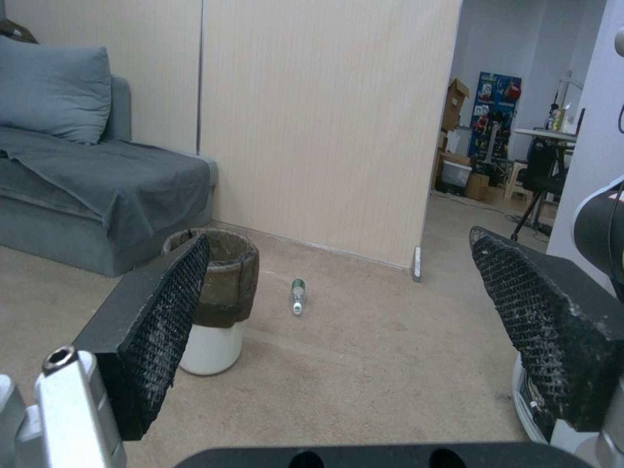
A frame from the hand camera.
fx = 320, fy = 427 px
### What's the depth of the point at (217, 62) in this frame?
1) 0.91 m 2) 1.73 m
2

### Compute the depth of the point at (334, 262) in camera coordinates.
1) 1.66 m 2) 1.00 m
1

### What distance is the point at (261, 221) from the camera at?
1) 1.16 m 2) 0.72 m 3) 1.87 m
3

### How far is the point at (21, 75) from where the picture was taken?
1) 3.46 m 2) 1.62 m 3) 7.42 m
2

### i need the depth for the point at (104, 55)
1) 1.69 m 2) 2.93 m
1

